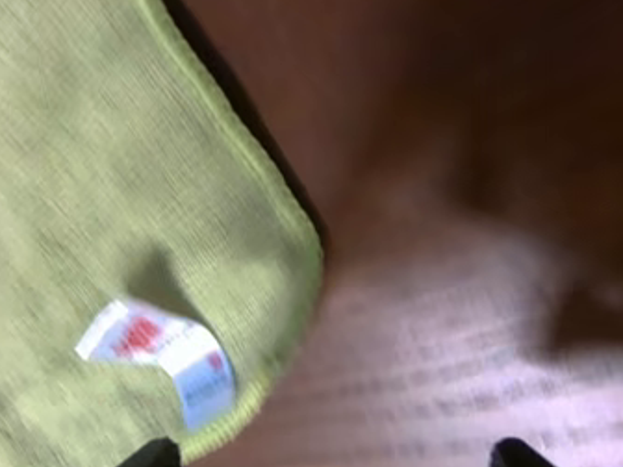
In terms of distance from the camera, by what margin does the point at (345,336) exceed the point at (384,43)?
2.0 cm

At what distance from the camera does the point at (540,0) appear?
8.8 cm

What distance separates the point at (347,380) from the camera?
12.3 cm

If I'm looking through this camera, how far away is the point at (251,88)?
11.3 cm

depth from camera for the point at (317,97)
10.8 cm

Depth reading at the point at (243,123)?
11.6 cm

